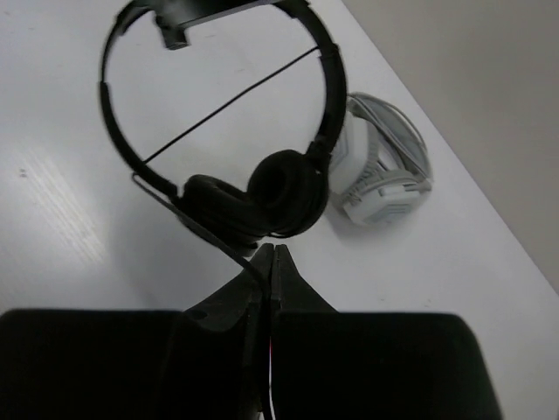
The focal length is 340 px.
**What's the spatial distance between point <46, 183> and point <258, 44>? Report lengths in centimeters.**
About 35.1 centimetres.

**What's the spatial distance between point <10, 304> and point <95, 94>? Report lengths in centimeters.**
About 22.9 centimetres.

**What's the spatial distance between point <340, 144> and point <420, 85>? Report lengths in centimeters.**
About 32.3 centimetres.

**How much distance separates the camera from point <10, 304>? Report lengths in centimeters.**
About 28.8 centimetres.

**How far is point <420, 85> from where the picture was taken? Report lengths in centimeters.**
About 63.7 centimetres.

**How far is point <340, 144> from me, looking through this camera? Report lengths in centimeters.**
About 41.9 centimetres.

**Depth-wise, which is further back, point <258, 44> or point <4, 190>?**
Point <258, 44>.

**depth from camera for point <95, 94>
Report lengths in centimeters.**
About 38.1 centimetres.

